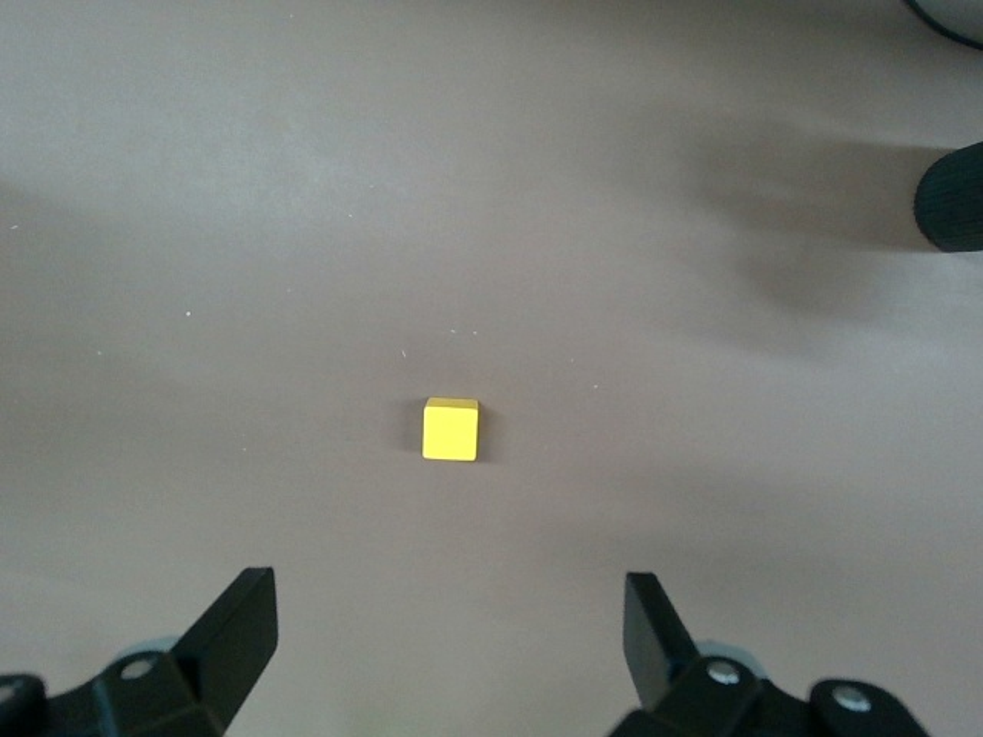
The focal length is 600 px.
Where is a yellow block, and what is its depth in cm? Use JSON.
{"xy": [449, 418], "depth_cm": 55.4}
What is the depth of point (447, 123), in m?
0.56
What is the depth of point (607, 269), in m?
0.58
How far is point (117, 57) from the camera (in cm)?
55.8
